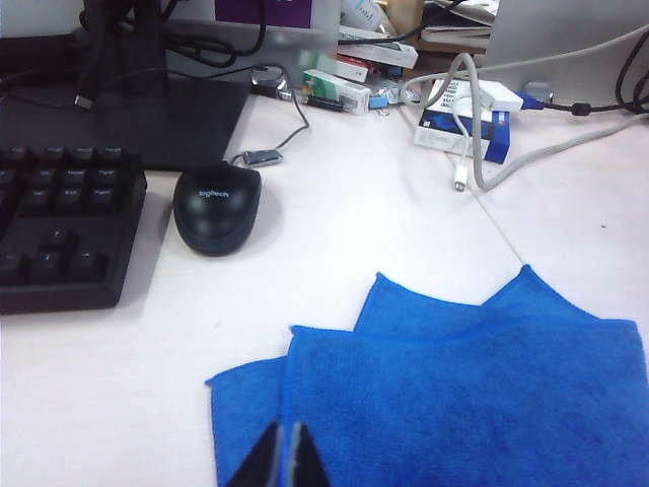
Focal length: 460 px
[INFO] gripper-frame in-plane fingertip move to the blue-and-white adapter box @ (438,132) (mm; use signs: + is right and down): (+115, +51)
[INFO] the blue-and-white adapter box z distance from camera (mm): 482
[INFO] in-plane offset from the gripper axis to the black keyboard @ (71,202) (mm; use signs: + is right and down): (-156, +37)
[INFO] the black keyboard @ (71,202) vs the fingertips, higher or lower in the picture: higher
